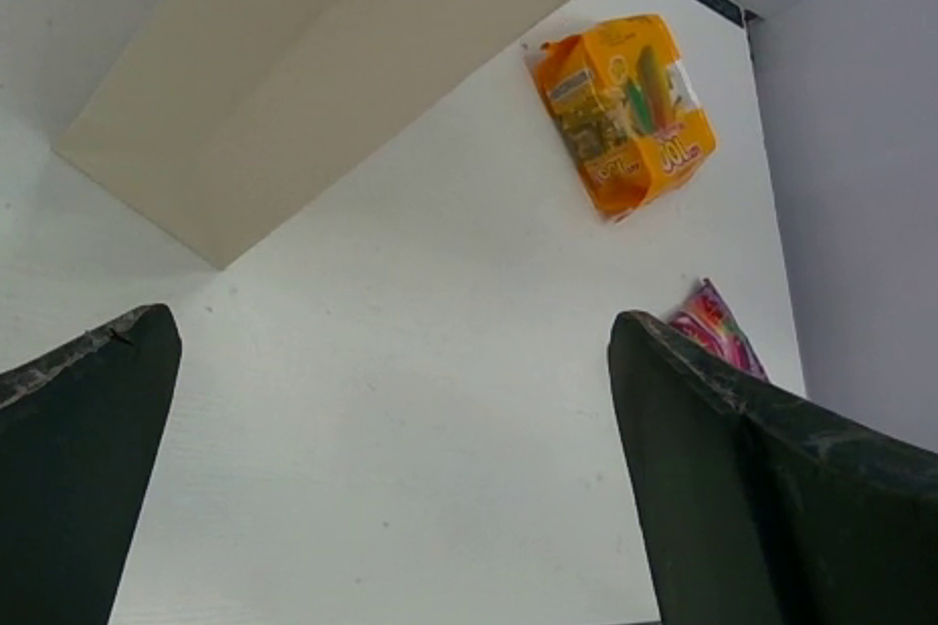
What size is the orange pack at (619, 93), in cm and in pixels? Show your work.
Physical span ≈ 15.4 cm
Edge pixels: (589, 30), (666, 190)
Span in pixels = sqrt((666 - 589)^2 + (190 - 30)^2) = 178 px
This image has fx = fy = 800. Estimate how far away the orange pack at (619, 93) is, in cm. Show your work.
Distance from the camera = focal length * physical span / span in pixels = 800 * 15.4 / 178 = 69.2 cm
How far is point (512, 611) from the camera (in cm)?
54.1
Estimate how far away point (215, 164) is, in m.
0.41
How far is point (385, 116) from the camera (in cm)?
35.0
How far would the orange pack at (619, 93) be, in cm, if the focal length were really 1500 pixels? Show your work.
Distance from the camera = focal length * physical span / span in pixels = 1500 * 15.4 / 178 = 129.8 cm
